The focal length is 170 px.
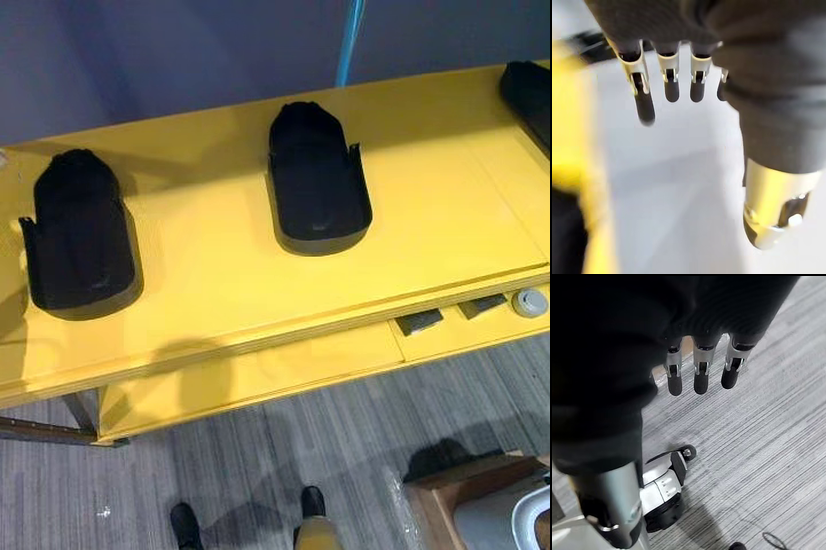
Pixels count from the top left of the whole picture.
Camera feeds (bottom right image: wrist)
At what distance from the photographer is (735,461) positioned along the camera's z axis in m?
0.596

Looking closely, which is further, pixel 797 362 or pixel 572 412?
pixel 797 362

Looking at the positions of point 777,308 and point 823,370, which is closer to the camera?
point 777,308

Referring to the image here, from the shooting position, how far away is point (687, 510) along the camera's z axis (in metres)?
0.579

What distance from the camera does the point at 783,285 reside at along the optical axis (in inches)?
2.32

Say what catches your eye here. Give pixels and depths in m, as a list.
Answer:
- grey floor (808, 408): 0.614 m

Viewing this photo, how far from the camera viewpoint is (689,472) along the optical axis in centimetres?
59.1

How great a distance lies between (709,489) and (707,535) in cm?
14.9

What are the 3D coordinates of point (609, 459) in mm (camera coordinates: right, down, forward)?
(-35, 20, 76)

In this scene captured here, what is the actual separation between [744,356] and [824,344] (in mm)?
719

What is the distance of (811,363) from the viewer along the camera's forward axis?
0.630 m

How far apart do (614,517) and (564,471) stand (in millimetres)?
56

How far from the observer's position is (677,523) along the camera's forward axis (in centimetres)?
57.2

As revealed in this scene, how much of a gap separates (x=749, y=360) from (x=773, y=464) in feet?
1.257

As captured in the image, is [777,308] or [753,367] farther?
[753,367]

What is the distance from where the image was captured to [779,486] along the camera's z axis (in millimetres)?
582

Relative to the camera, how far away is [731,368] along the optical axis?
0.147 metres

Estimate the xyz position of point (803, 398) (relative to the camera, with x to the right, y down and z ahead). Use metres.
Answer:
(0.413, -0.054, 0.620)
